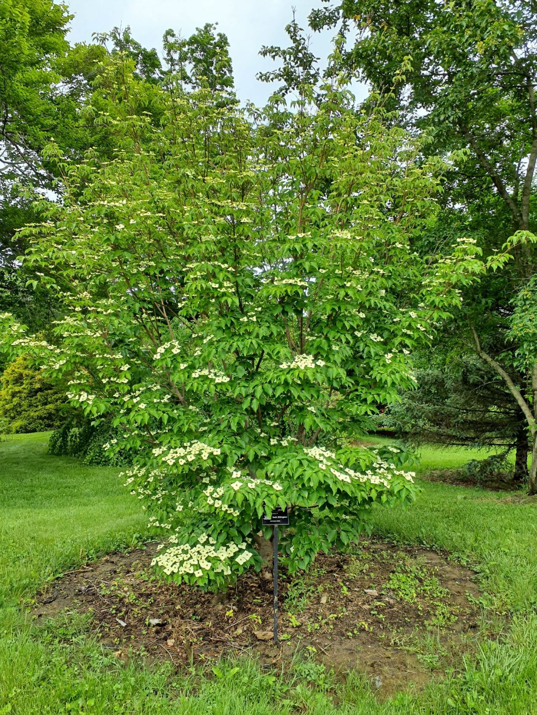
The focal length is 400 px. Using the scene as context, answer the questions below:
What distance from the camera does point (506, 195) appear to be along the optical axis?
20.3ft

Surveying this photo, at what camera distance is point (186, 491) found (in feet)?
10.7

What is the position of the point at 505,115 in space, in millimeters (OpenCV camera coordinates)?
(3719, -3809, 6258)

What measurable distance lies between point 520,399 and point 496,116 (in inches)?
172

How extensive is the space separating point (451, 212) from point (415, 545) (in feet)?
17.0

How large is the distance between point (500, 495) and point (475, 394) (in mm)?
2123

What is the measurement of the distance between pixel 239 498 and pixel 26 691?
1.44 m

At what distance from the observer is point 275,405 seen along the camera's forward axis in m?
3.54

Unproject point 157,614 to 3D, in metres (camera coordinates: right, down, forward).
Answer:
(-0.83, 1.93, 2.99)

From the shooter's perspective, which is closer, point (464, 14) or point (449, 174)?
point (464, 14)

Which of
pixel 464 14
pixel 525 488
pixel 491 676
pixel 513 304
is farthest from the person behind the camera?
pixel 525 488

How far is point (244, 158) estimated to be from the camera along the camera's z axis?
3090 mm

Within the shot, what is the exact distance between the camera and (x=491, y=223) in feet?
22.1

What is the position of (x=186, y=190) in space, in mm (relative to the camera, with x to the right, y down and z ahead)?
(-639, -1312, 3121)

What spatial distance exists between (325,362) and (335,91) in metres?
1.98

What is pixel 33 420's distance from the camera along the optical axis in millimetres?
13656

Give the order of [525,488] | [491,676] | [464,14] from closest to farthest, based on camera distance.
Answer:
1. [491,676]
2. [464,14]
3. [525,488]

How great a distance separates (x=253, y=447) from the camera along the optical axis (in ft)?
9.38

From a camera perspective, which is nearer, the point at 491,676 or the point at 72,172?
the point at 491,676

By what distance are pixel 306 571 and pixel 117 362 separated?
7.95ft

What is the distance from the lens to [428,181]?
331cm

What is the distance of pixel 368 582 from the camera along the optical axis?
11.2ft

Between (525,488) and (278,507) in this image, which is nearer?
(278,507)
